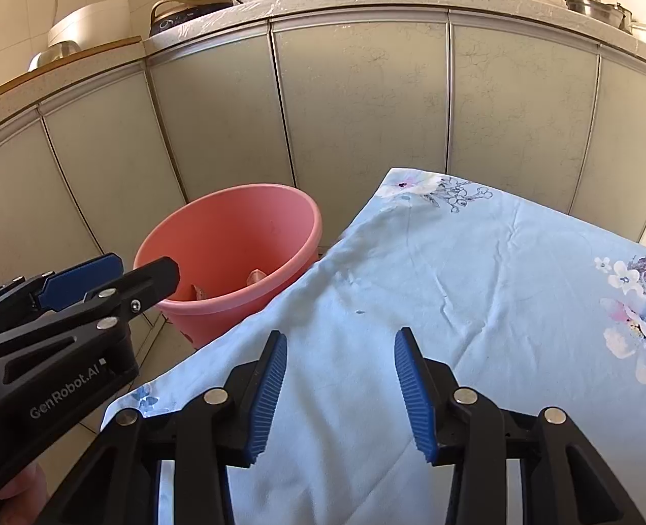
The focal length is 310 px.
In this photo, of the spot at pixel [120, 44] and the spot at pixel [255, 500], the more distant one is the spot at pixel [120, 44].
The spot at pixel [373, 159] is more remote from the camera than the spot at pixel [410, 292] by 485 mm.
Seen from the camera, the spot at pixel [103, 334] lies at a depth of 70 mm.
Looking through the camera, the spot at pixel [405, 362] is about 104 mm away.
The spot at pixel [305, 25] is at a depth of 543 mm.
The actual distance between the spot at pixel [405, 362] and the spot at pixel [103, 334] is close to 98 mm.
